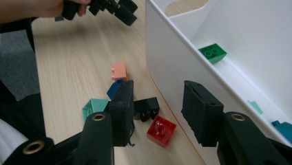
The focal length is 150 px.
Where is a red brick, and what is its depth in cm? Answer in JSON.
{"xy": [161, 130], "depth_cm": 21.4}
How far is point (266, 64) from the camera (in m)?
0.243
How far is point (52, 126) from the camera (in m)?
0.225
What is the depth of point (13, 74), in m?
1.024
